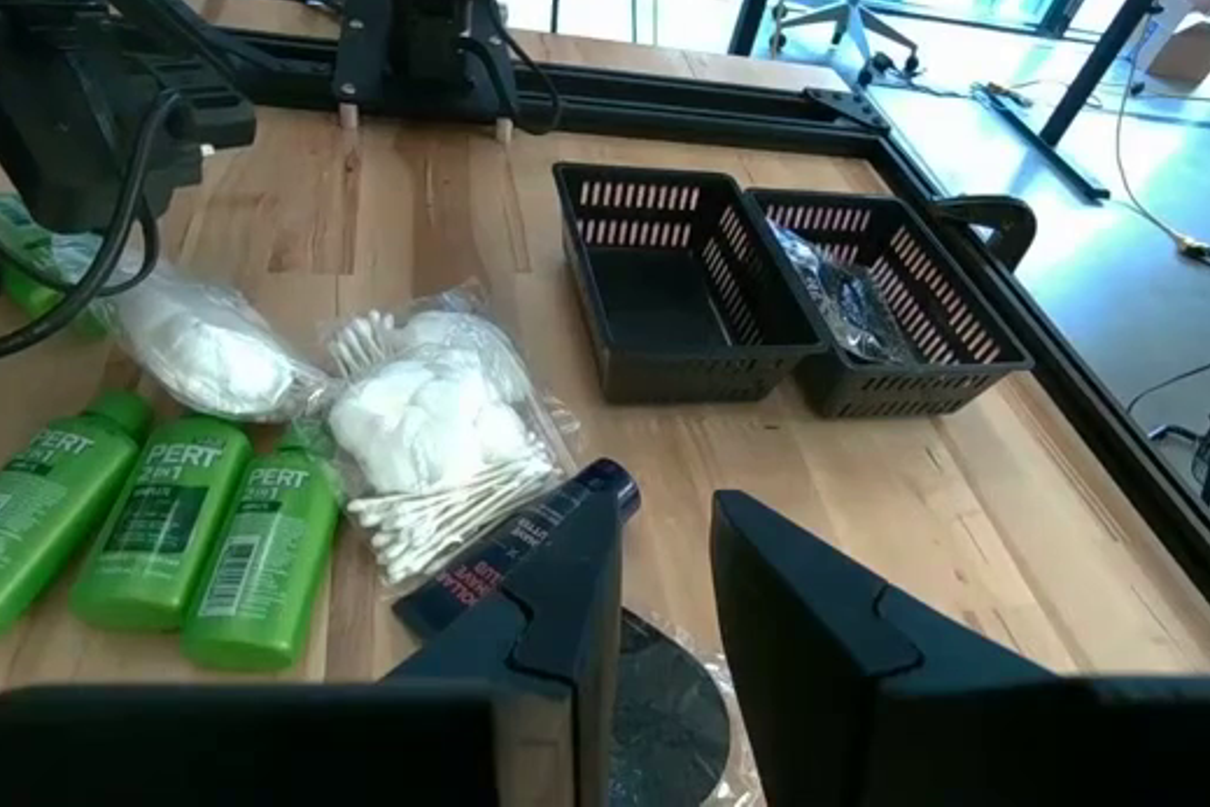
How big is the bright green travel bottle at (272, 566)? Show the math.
Real size: about 7.9 cm
Edge pixels: (232, 667), (316, 457)
Size in pixels = sqrt((316 - 232)^2 + (667 - 457)^2) = 226 px
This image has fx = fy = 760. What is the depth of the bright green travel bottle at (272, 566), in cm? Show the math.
Depth = focal length * real size / size in pixels = 760 * 7.9 / 226 = 26.6 cm
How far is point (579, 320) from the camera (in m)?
0.421
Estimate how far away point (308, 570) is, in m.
0.267
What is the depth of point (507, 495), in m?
0.312
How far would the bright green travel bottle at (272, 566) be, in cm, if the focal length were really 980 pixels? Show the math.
Depth = focal length * real size / size in pixels = 980 * 7.9 / 226 = 34.3 cm
